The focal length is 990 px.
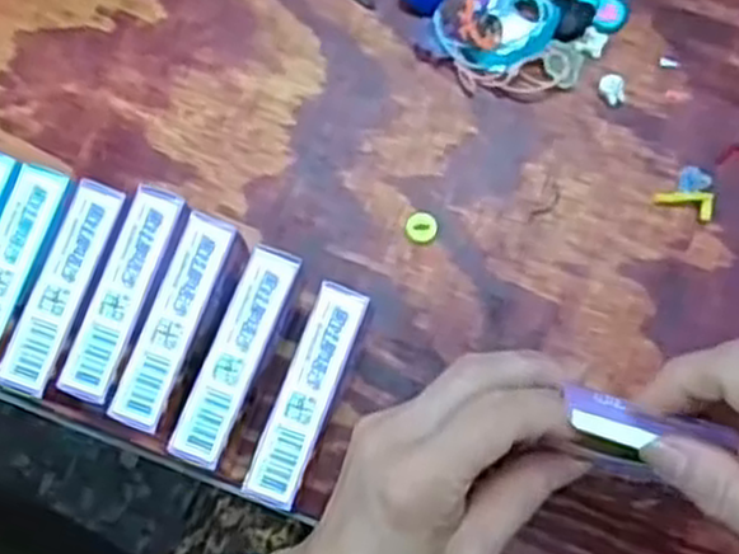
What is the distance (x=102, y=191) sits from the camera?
0.42 metres

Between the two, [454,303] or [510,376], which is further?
[454,303]

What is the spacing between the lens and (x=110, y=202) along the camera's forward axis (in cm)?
41.9

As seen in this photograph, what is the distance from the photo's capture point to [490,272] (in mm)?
486

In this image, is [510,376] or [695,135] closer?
[510,376]

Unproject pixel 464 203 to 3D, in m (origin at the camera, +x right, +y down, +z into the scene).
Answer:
(0.047, -0.036, 0.494)

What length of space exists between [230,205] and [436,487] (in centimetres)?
19.8

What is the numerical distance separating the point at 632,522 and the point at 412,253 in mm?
160

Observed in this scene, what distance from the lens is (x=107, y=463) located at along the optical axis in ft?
3.52

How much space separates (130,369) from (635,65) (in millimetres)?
300

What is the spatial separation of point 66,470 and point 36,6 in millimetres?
673

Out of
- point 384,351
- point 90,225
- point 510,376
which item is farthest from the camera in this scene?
point 384,351

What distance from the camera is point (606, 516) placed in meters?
0.45

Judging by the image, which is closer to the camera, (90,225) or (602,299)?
(90,225)

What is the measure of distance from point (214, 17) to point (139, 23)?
39mm

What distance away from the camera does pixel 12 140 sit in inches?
19.43

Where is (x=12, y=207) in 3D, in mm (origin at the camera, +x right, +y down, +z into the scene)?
(-152, -29, 417)

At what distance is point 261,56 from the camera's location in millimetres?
509

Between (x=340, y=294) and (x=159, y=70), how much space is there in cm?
17.2

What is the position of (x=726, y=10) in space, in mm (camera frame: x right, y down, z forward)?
(190, -142, 529)

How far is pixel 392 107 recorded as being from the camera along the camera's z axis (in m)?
0.51

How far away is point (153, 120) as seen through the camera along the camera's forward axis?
0.50 metres

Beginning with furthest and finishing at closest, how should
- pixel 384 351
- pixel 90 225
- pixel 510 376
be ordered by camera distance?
pixel 384 351, pixel 90 225, pixel 510 376
